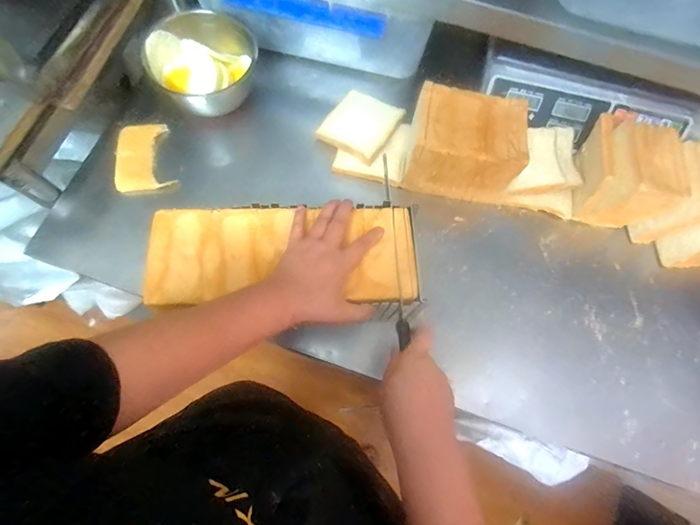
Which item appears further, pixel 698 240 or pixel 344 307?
pixel 698 240

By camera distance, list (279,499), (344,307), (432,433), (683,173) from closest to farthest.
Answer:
(279,499)
(432,433)
(344,307)
(683,173)

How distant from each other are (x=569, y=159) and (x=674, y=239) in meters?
0.191

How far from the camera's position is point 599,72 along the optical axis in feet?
1.991

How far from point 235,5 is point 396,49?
0.875 feet

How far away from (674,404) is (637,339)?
9.2 cm

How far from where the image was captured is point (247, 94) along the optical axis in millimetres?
644

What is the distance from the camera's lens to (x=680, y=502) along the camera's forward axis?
91.3 centimetres

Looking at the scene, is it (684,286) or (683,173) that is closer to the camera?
(683,173)

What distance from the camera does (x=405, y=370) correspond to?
37.5 cm

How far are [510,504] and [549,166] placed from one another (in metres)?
1.116

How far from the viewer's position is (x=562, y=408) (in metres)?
0.521

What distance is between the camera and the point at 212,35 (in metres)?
0.624

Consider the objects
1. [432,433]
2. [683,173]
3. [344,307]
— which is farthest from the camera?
[683,173]

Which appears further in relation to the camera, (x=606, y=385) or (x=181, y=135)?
(x=181, y=135)

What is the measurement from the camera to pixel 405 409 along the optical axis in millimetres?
356

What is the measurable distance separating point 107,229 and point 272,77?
0.382 meters

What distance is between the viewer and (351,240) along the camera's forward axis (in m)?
0.451

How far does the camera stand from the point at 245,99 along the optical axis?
653mm

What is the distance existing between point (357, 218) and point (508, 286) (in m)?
0.269

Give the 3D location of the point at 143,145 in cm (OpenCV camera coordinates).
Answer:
(-33.7, -19.2, 62.3)

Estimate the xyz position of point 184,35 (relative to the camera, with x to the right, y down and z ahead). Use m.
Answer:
(-0.271, -0.372, 0.624)

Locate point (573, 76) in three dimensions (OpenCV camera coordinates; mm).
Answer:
(359, -299, 612)
